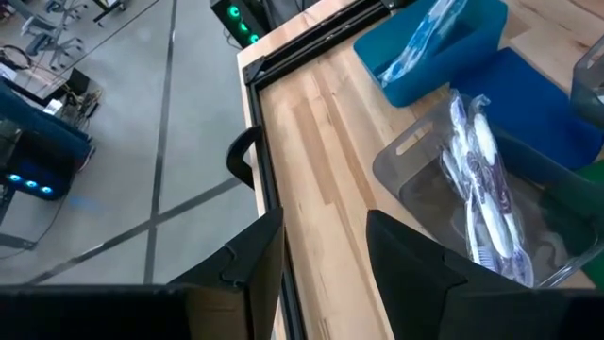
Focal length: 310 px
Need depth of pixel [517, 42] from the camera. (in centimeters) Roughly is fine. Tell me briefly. Looking through the camera, pixel [517, 42] is about 43 cm away.
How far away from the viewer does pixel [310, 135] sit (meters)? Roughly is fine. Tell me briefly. From the lens, pixel [310, 135] is about 0.53 m away.
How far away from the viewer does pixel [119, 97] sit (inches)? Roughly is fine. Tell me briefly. In this image, the depth of pixel [119, 97] is roughly 128 in.
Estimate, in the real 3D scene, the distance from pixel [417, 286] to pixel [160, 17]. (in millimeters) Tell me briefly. Measured in 3D, the distance from pixel [417, 286] to pixel [160, 17] is 4714 mm.
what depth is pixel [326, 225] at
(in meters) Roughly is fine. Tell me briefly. Along the camera's viewing axis, pixel [326, 225] is 0.44 m out.
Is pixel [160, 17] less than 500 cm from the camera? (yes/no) Yes.
